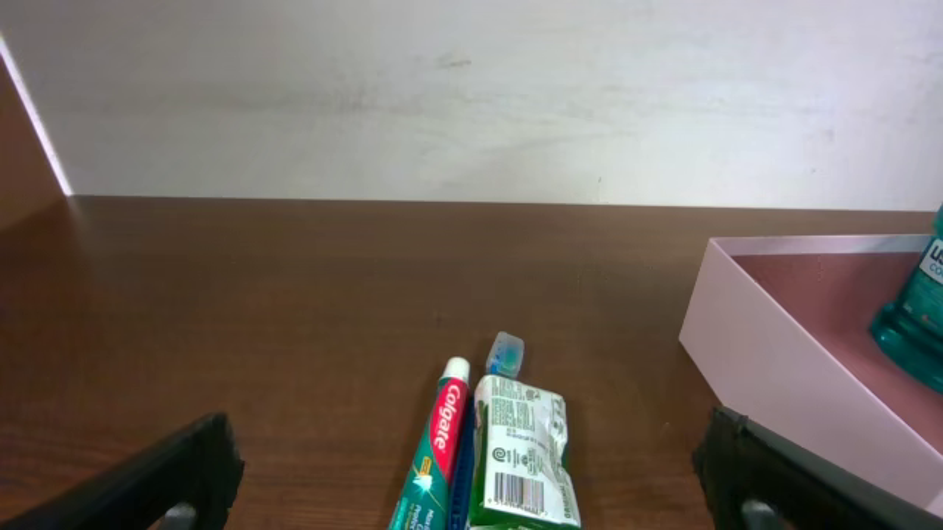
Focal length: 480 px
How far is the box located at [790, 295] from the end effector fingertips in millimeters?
368mm.
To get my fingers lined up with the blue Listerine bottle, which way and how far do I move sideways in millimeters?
321mm right.
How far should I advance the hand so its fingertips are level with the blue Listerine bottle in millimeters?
225mm.
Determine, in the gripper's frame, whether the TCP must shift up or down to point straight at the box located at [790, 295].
Down.
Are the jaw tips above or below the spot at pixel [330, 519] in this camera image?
Above.
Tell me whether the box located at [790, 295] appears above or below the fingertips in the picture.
Above.
